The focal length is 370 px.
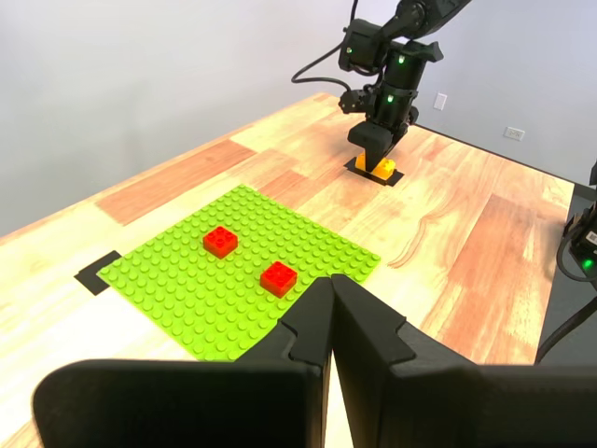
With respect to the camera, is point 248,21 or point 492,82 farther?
point 492,82

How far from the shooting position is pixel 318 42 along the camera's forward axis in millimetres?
1711

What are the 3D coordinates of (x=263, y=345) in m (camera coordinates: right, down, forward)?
(-0.006, 0.021, 0.063)

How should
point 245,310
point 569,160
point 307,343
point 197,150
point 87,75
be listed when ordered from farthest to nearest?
point 569,160 → point 87,75 → point 197,150 → point 245,310 → point 307,343

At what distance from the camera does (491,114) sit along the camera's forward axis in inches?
95.01

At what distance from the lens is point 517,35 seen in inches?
83.63

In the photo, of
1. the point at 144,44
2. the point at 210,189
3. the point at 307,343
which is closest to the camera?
the point at 307,343

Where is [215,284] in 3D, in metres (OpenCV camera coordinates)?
(-0.095, 0.072, 0.433)

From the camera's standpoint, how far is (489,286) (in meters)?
0.476

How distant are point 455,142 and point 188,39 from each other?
2.874 ft

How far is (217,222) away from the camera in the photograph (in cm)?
52.0

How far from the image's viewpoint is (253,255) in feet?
1.571

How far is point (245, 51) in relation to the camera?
4.509 feet

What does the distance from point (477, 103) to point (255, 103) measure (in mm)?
1669

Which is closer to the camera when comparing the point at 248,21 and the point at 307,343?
the point at 307,343

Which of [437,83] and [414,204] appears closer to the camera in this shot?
[414,204]

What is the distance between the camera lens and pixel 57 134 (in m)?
0.961

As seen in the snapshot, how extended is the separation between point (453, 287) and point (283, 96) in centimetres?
140.0

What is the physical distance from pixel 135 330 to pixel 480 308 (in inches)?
15.70

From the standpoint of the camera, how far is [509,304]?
455 mm

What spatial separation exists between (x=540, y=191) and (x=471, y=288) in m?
0.336

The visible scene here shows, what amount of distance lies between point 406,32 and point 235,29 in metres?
0.953

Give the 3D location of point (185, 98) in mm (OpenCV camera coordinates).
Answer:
(-377, -425, 1245)
